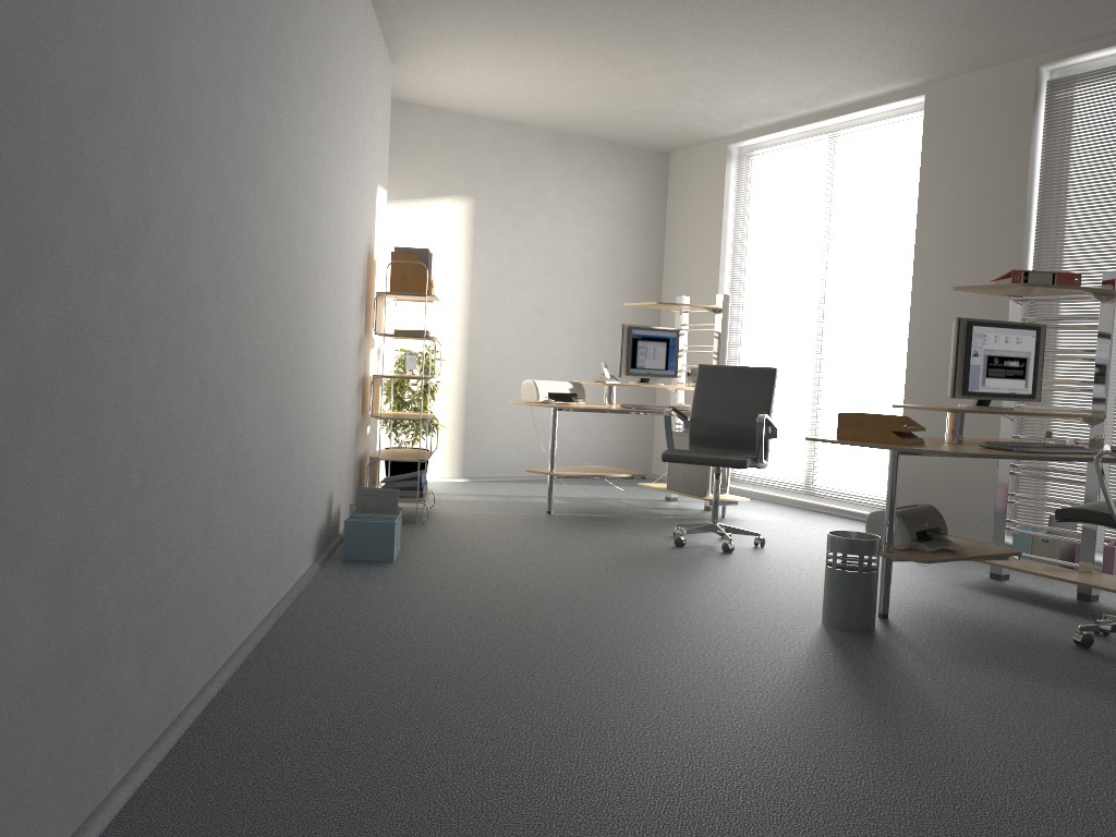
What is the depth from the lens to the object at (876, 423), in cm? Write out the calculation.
Edge pixels: (837, 422), (923, 426)
Actual span across the view ~ 37.2 cm
Span in pixels = sqrt((923 - 837)**2 + (426 - 422)**2) = 86 px
Focal length ~ 970 px
Depth = focal length * actual span / span in pixels = 970 * 37.2 / 86 = 419.6 cm
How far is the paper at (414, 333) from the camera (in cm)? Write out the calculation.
Edge pixels: (393, 333), (430, 333)
Actual span across the view ~ 23.8 cm
Span in pixels = 430 - 393 = 37 px
Depth = focal length * actual span / span in pixels = 970 * 23.8 / 37 = 623.9 cm
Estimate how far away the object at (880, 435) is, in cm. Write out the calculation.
Edge pixels: (837, 435), (922, 438)
Actual span across the view ~ 37.3 cm
Span in pixels = sqrt((922 - 837)**2 + (438 - 435)**2) = 85 px
Depth = focal length * actual span / span in pixels = 970 * 37.3 / 85 = 425.7 cm
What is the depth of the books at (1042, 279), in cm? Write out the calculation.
Edge pixels: (994, 279), (1081, 282)
Actual span across the view ~ 42.0 cm
Span in pixels = sqrt((1081 - 994)**2 + (282 - 279)**2) = 87 px
Depth = focal length * actual span / span in pixels = 970 * 42.0 / 87 = 468.3 cm
